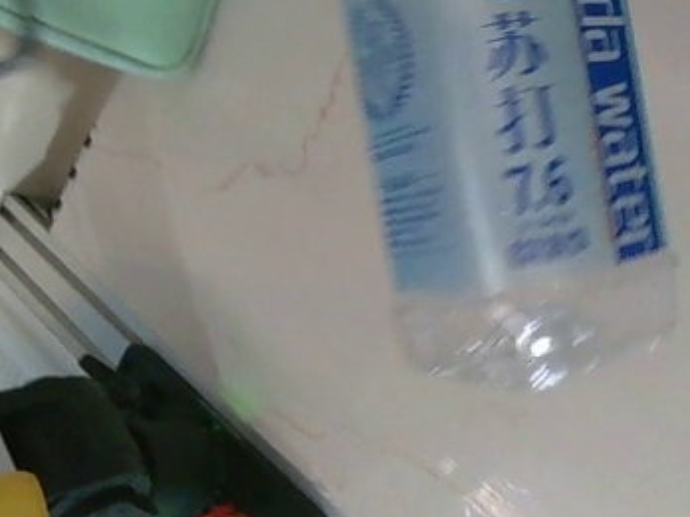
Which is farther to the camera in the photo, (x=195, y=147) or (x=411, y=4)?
(x=195, y=147)

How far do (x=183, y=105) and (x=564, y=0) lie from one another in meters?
0.46

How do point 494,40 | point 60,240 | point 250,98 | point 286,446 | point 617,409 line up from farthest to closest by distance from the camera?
point 60,240 → point 250,98 → point 286,446 → point 617,409 → point 494,40

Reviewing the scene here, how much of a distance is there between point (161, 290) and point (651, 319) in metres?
0.44

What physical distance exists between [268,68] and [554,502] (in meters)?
0.33

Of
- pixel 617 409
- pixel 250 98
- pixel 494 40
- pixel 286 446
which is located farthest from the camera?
pixel 250 98

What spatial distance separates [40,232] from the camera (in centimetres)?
64.9

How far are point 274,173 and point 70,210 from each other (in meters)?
0.21

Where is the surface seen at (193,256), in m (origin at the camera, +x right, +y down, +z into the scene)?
(-0.103, -0.002, 0.547)

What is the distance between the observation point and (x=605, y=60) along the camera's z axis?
0.15 m

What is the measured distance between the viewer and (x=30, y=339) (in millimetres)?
636

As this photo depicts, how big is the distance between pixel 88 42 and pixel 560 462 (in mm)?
379

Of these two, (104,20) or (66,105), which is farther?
(66,105)

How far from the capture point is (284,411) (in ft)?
1.59

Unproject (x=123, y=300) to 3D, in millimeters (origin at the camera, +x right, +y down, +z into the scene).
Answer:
(-160, 30, 582)

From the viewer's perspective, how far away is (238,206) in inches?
20.80

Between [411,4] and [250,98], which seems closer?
[411,4]

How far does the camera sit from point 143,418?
497 mm

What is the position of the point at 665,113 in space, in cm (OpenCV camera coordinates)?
(15.9, -7.2, 37.4)

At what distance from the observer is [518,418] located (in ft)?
1.31

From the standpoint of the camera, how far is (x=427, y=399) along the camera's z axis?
43.0 centimetres

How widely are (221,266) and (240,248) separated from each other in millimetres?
20

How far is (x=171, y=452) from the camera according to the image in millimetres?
459
